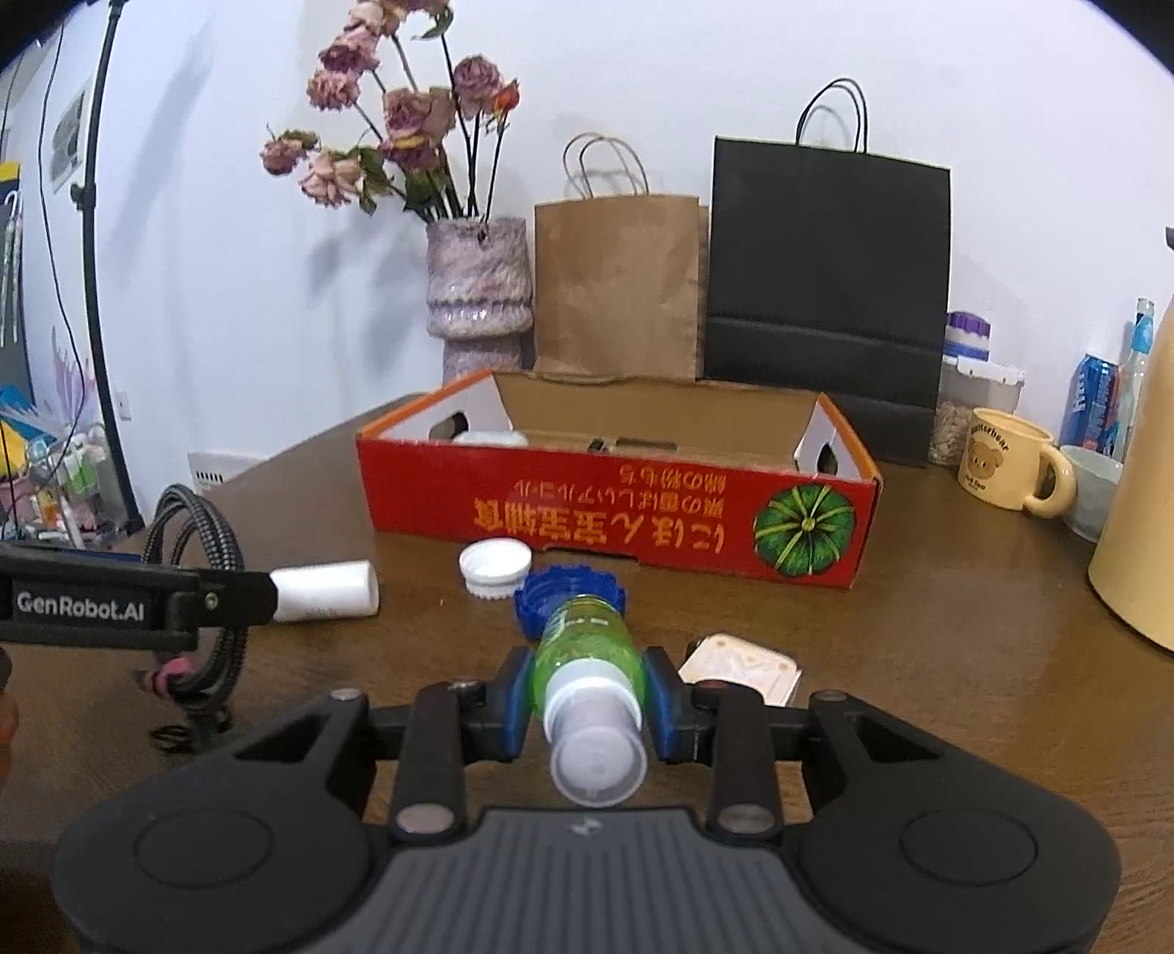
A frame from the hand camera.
### Suppose the yellow mug gets flicked horizontally so it crosses the whole picture before leaving. Does it go right or left?
left

### If a visual-servo error is the yellow mug's pixel position minus the blue cap near (548, 588)'s, does the x part of that error point left or right?
right

### Measuring distance in pixels from the image's bottom edge, which of the green bottle near (588, 671) or the yellow mug is farther?
the yellow mug

